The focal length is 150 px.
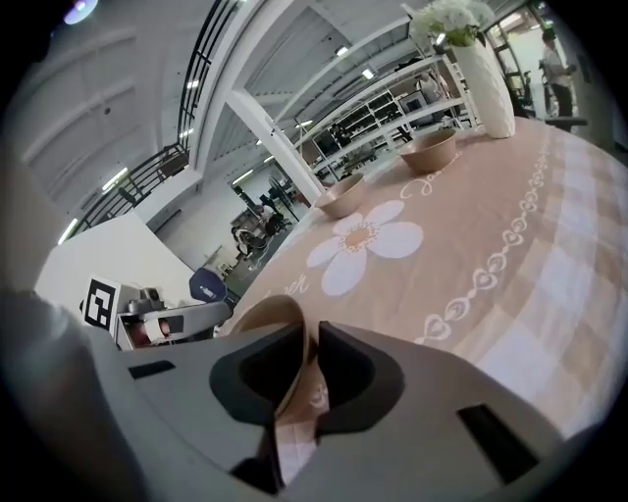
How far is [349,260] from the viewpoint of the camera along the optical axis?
18.4 cm

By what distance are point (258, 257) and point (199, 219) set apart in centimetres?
250.1

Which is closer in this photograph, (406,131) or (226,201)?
(406,131)

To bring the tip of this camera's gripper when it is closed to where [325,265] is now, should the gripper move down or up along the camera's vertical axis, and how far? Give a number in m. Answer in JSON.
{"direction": "up", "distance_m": 0.029}

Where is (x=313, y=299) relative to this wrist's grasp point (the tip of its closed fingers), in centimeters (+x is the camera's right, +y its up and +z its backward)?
(0.9, -0.9, -6.8)

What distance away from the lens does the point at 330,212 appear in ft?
0.923

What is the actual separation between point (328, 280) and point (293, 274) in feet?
0.281

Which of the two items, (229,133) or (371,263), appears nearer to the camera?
(371,263)

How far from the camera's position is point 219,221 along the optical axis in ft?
13.953

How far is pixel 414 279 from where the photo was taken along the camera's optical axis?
11.0 cm

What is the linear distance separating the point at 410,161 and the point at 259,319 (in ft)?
1.036

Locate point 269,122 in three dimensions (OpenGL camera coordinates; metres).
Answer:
(-0.555, 1.674, -1.558)

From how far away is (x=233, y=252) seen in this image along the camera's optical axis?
4.447 m

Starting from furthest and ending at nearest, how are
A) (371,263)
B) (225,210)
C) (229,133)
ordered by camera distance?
(225,210) → (229,133) → (371,263)

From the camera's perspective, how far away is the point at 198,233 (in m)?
3.823

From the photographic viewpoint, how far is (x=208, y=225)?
4030 millimetres

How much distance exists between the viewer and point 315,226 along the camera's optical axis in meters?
0.346

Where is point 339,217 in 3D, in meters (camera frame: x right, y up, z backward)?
(0.055, 0.064, -0.290)

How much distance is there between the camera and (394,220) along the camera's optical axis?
181 millimetres

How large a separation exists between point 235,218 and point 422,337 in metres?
5.375

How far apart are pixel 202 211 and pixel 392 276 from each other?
5.265 m

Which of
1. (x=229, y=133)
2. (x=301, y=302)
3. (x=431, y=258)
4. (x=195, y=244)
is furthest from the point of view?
(x=195, y=244)

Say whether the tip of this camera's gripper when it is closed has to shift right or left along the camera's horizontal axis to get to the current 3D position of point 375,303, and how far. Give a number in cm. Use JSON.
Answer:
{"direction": "right", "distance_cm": 6.3}

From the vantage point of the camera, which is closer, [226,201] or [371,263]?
[371,263]

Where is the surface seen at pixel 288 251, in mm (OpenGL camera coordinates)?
(-52, -6, -340)

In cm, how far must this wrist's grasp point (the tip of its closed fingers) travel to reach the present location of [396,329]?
7.2

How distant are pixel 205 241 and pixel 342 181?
4896 mm
